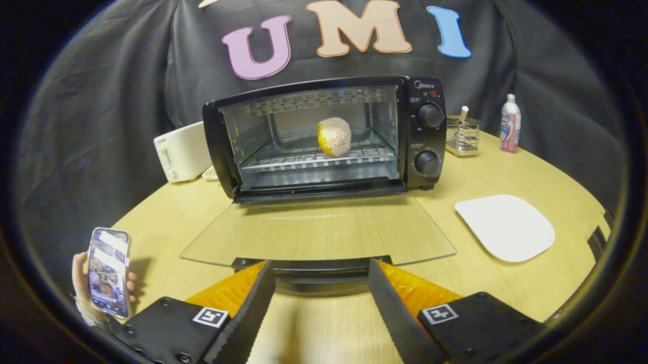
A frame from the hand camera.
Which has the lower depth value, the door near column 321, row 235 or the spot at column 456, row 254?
the spot at column 456, row 254
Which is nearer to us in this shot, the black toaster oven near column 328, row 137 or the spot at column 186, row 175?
the black toaster oven near column 328, row 137
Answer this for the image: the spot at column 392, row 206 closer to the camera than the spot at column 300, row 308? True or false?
false
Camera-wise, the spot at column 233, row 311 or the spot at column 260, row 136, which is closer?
the spot at column 233, row 311
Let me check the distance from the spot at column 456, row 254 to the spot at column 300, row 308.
about 17.9 centimeters
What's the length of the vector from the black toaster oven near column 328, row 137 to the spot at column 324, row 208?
about 12.3 centimeters
